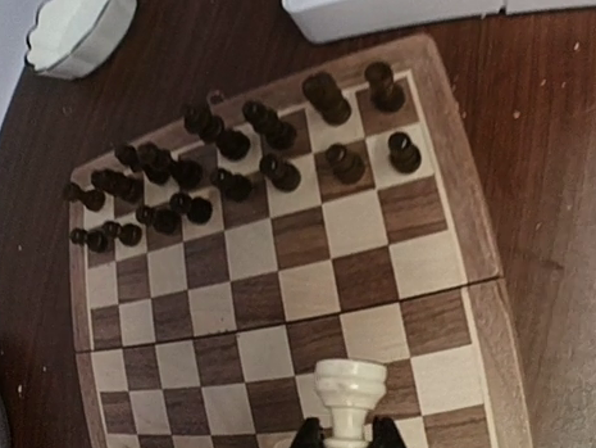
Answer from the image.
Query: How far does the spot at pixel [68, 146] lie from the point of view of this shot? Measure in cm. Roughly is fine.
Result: Looks like 35 centimeters.
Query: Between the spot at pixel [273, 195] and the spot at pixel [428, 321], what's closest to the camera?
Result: Looks like the spot at pixel [428, 321].
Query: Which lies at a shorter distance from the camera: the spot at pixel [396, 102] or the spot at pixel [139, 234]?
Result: Looks like the spot at pixel [396, 102].
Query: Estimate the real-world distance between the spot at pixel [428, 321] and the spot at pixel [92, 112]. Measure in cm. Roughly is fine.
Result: They're about 32 centimeters apart.
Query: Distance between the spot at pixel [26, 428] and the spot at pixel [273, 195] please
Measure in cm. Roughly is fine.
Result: My estimate is 35 centimeters.
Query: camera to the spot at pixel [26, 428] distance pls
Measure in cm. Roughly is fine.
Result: I'd estimate 34 centimeters.
